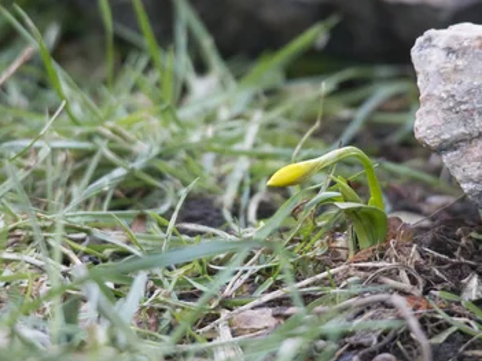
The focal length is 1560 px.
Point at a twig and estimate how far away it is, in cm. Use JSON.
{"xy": [404, 315], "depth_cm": 79.2}
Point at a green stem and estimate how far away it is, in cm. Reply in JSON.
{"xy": [365, 165], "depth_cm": 90.7}
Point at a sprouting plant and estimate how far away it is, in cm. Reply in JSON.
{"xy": [343, 195], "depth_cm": 91.4}
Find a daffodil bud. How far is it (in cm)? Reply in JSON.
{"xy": [294, 173], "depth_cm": 87.2}
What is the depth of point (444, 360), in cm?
82.8
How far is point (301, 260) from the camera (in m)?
0.915
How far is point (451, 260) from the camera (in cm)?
92.1
